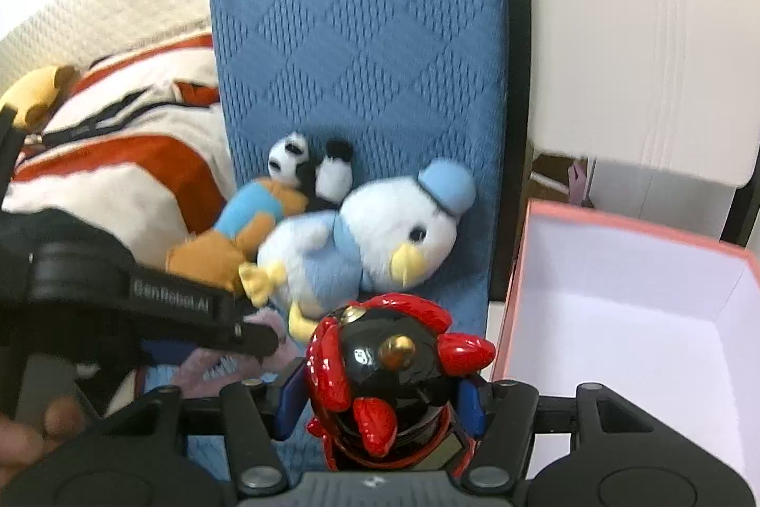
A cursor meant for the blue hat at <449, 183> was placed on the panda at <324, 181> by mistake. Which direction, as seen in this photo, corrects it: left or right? right
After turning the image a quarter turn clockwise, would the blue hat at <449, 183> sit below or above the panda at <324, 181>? below
